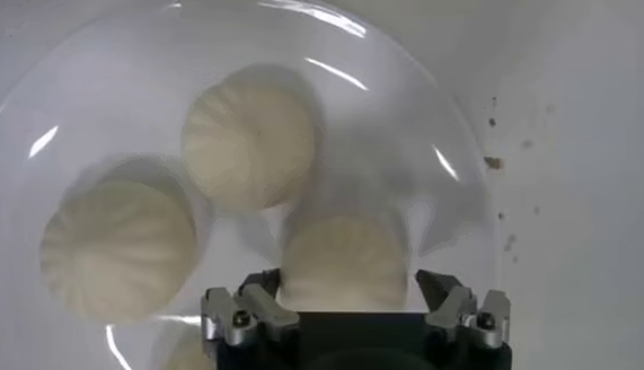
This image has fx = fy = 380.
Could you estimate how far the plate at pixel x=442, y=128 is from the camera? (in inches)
~9.8 in.
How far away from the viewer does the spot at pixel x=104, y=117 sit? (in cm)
~23.0 cm.
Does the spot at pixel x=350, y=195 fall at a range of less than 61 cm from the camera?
Yes.
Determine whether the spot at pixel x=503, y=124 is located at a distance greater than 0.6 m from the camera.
No.
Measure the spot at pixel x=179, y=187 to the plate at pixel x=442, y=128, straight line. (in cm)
~17.5 cm.
